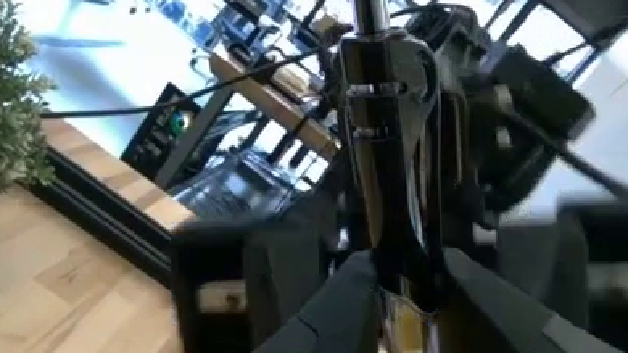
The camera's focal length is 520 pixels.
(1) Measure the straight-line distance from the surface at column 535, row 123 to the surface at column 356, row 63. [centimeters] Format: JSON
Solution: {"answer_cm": 19.2}
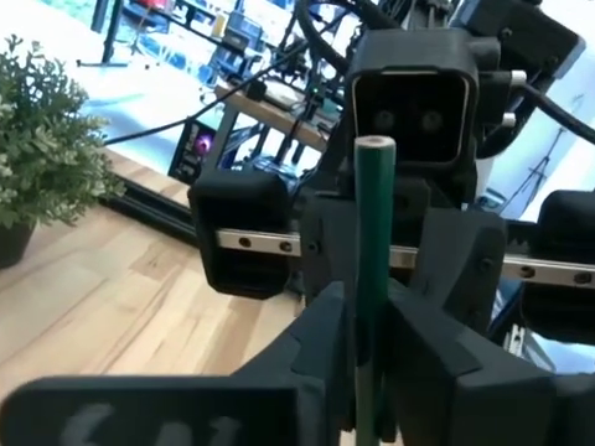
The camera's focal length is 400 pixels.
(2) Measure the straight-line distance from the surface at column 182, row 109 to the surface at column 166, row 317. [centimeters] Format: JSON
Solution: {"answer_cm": 351.8}
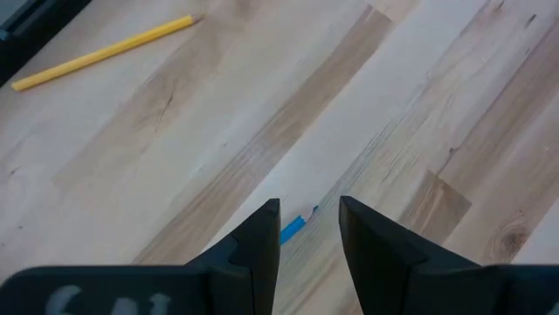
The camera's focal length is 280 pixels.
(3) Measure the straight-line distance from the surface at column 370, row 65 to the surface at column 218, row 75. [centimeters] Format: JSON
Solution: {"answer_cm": 12.6}
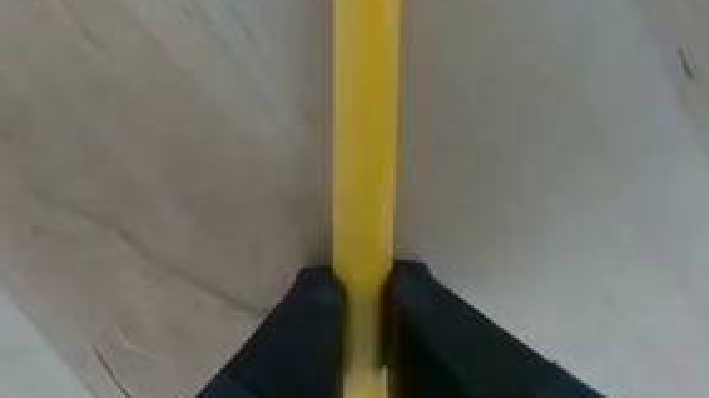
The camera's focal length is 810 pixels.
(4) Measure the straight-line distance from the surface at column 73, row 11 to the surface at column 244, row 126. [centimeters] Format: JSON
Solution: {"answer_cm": 2.2}
